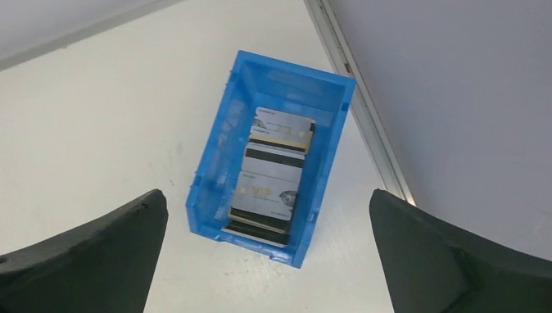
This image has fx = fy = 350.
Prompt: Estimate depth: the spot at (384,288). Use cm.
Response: ~49.3 cm

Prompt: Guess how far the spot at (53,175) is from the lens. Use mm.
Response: ~546 mm

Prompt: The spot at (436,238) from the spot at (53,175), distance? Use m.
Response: ~0.602 m

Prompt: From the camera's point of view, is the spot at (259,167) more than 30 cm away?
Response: yep

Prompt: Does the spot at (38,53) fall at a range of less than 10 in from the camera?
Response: nope

